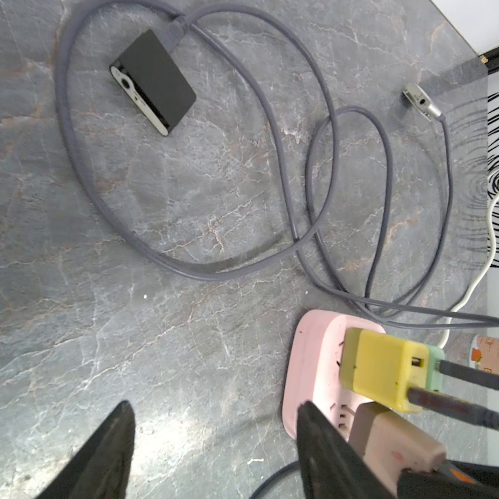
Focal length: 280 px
(1) Is the closest approach of the TCP's axis to the strip at 309,358 within 4 centimetres?
[1] Yes
[2] No
Solution: 2
(2) What is the remaining forward travel for the fingers to reach the strip at 309,358?
[1] 5.9 centimetres
[2] 9.0 centimetres
Solution: 2
